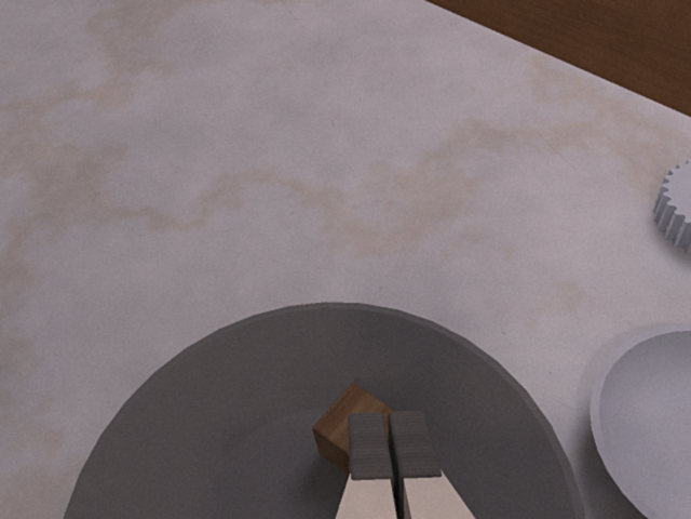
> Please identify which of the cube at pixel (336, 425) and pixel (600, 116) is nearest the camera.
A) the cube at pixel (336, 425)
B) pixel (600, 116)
A
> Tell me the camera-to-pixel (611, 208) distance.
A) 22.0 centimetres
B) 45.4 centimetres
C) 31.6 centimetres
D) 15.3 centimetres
C
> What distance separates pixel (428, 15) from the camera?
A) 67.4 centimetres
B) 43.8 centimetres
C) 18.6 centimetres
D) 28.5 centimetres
B
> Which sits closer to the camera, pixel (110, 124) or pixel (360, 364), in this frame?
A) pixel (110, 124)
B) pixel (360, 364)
B
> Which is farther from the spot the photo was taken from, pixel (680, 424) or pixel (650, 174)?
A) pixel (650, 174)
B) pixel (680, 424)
A
